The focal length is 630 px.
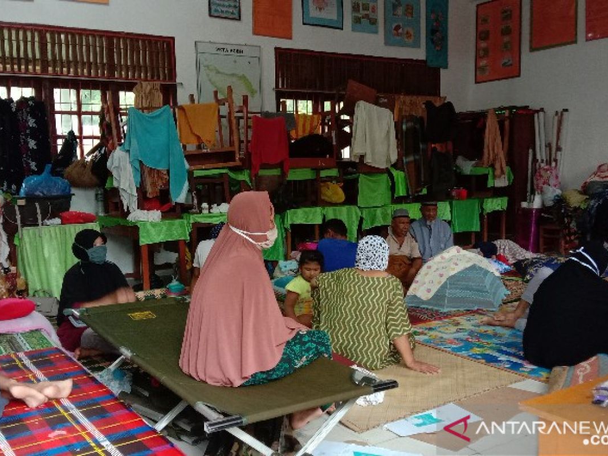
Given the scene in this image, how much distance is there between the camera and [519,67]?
32.0ft

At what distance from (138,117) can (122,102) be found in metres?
1.43

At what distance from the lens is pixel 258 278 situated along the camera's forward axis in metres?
2.89

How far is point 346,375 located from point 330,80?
6.96 m

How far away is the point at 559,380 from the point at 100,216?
5.50 m

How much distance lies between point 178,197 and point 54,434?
176 inches

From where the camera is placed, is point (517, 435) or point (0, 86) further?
point (0, 86)

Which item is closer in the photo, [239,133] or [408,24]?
[239,133]

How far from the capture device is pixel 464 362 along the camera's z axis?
4146mm

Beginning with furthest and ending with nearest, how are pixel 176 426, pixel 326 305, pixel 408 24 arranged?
pixel 408 24
pixel 326 305
pixel 176 426

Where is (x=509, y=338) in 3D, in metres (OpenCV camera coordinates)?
(1.55, 0.83, 4.73)

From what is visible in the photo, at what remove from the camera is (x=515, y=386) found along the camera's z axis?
3.76 metres

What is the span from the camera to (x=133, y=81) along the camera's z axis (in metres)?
7.77

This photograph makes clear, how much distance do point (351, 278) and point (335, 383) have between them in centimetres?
111

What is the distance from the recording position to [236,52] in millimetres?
8360

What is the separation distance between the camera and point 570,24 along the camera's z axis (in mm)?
8902

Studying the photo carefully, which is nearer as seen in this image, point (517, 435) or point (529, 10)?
point (517, 435)

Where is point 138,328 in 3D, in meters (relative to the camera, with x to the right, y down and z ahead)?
(-0.98, 0.59, 3.72)

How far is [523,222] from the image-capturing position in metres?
9.14

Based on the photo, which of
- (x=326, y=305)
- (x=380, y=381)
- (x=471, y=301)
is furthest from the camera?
(x=471, y=301)

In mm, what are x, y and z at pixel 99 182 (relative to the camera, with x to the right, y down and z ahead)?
(-2350, -527, 7265)

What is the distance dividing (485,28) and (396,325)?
7979 mm

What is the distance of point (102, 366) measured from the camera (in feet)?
13.9
